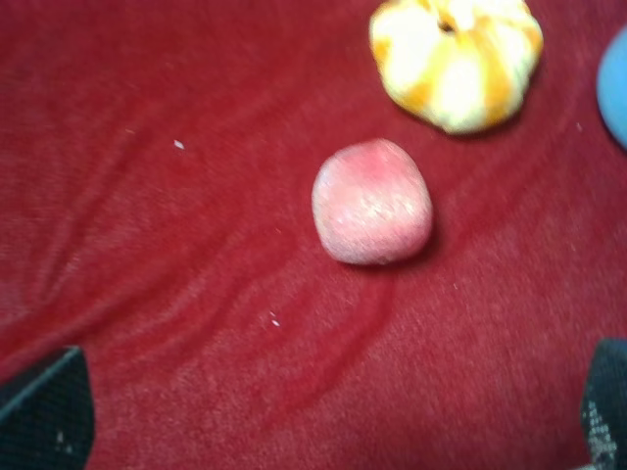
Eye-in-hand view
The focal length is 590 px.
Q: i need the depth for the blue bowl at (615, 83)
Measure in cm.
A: 37.7
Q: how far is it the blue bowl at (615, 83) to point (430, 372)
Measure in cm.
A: 21.5
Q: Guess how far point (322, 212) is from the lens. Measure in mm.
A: 330
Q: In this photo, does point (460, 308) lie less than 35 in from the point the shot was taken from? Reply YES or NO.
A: YES
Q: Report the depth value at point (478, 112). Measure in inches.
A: 14.3
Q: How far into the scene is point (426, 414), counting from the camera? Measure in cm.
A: 36.0
